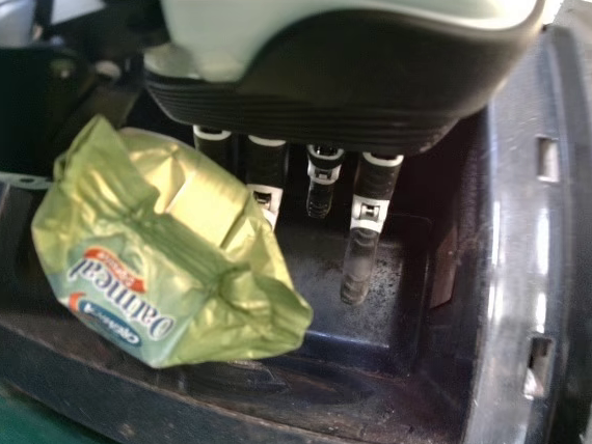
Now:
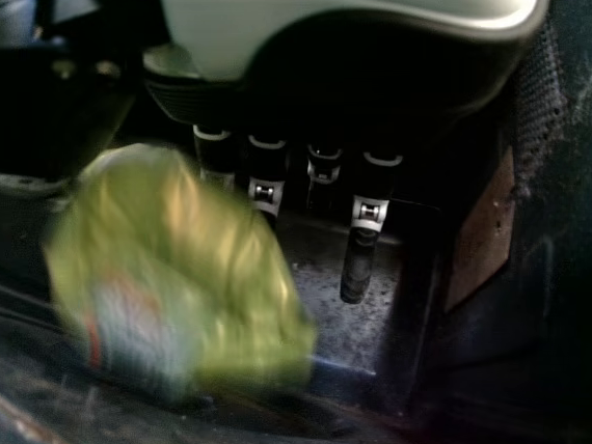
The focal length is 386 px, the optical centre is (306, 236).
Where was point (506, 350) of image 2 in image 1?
[447, 352]
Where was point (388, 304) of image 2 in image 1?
[395, 294]
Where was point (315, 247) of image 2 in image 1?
[336, 255]
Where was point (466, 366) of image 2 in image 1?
[436, 353]
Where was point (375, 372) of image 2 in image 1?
[389, 345]
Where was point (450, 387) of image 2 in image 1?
[430, 363]
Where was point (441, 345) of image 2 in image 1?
[428, 332]
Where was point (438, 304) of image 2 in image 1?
[428, 298]
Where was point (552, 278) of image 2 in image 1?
[460, 326]
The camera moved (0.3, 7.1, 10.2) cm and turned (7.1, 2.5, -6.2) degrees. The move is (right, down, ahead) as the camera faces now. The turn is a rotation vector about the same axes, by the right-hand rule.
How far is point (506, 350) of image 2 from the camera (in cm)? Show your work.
Match in image 1: (447, 352)
Lens distortion: too large to triangulate
Estimated depth ≈ 11.3 cm
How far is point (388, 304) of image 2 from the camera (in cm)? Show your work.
Match in image 1: (395, 294)
Lens distortion: small
With the camera's turn undone = (395, 294) rotated by (-7.1, -2.5, 6.2) degrees = (370, 352)
Shift in y = 352 - 304 = 48 px
Pixels from centre = 352 - 236 = 116 px
Depth = (focal length · move down - pixels from centre · move ahead) / shift = (386 · 7.1 - 116 · 10.2) / 48 = (2740.6 - 1183.2) / 48 = 1557.4 / 48 = 32.4 cm
